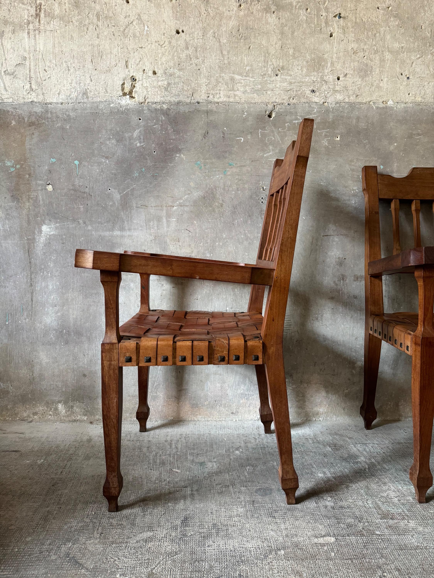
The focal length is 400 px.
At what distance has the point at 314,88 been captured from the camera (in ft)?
6.22

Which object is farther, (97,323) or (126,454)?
(97,323)

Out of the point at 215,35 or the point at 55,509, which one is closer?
the point at 55,509

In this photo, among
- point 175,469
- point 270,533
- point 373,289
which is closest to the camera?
point 270,533

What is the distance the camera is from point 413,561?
104 cm

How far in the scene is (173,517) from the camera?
1222 millimetres

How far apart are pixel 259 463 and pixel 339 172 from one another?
53.7 inches

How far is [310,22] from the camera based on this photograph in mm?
1873

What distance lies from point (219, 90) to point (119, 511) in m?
1.79

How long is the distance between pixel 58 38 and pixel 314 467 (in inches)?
86.3

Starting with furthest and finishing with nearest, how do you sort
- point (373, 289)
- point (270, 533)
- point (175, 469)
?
1. point (373, 289)
2. point (175, 469)
3. point (270, 533)

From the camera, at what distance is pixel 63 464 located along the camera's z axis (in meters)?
1.53

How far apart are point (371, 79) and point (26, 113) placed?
5.42ft

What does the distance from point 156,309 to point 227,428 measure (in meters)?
0.65

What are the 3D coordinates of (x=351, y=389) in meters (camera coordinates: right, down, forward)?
(0.67, 0.50, 1.98)

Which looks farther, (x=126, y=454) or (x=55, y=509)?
(x=126, y=454)

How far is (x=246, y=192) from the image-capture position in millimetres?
1910

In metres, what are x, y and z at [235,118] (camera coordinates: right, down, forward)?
(0.09, -0.81, 1.89)

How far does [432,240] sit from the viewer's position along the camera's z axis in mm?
1955

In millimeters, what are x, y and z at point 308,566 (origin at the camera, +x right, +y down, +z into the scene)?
(238, 719, 1028)

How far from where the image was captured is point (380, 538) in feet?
3.71

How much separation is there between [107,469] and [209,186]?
4.22 feet

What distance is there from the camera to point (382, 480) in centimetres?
143
